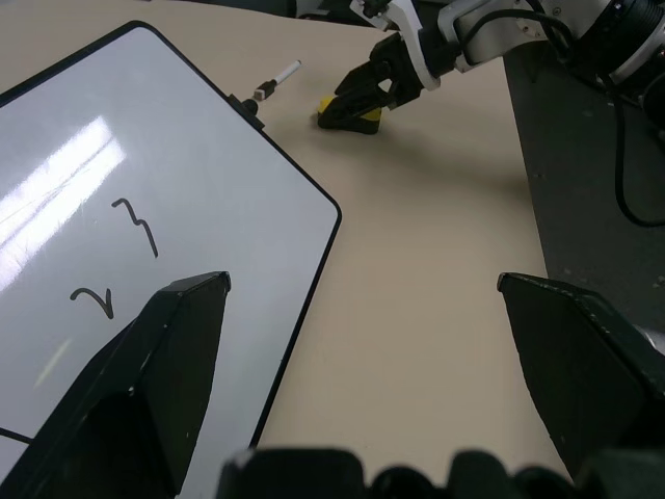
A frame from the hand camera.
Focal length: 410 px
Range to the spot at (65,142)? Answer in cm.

19.7

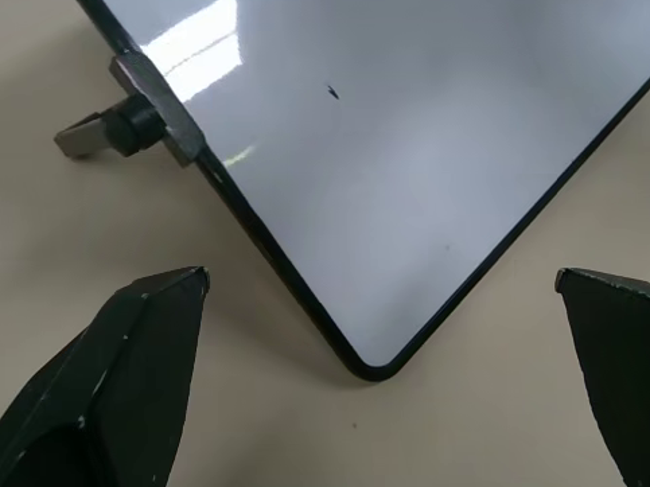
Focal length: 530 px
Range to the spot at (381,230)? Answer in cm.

17.2

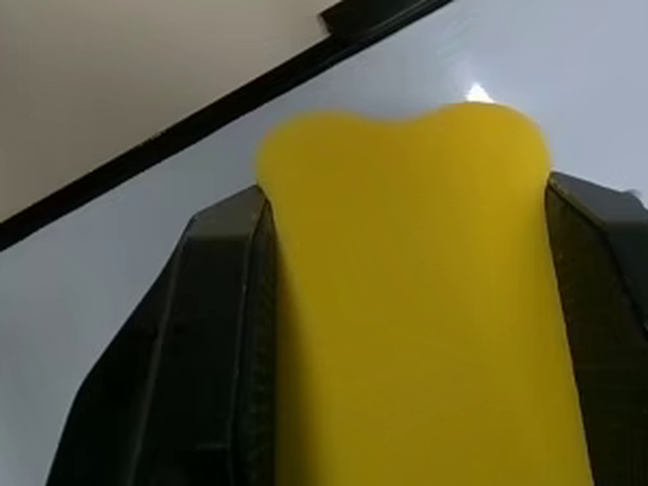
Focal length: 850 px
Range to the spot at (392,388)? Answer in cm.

8.9

